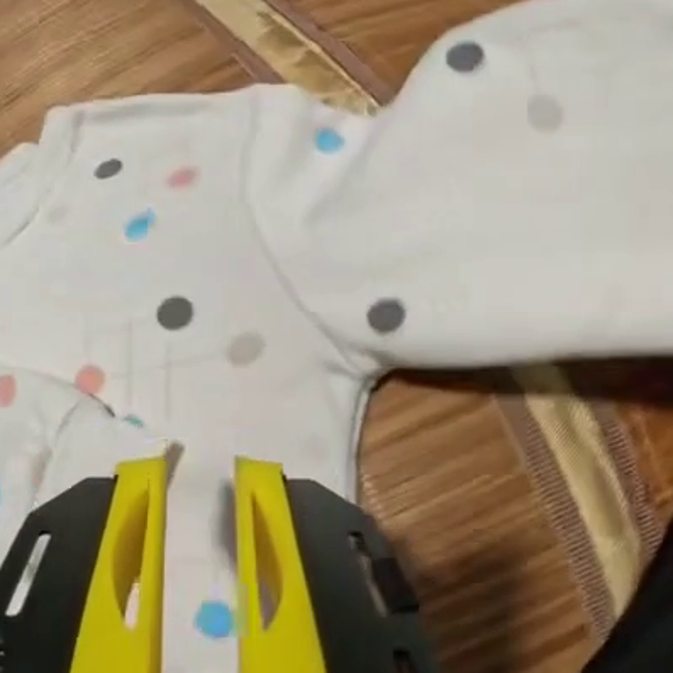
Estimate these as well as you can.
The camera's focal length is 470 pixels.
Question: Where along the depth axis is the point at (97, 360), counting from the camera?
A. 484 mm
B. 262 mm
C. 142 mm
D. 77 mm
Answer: B

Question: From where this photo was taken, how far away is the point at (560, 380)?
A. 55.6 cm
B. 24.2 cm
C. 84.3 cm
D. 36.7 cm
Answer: B

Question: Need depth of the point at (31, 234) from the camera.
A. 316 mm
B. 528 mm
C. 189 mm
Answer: A

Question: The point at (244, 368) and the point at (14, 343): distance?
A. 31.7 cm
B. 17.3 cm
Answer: B

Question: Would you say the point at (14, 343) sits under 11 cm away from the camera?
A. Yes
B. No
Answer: B

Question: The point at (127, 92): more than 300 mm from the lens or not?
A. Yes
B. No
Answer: A

